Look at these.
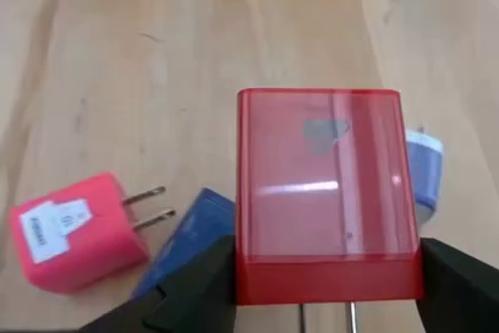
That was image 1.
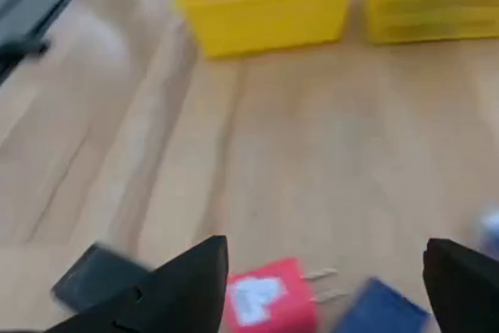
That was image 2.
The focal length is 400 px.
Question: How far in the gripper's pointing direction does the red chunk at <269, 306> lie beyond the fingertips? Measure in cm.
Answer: 4.6 cm

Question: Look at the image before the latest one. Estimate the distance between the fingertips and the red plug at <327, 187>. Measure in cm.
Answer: 2.1 cm

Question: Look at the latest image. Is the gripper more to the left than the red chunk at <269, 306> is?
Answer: no

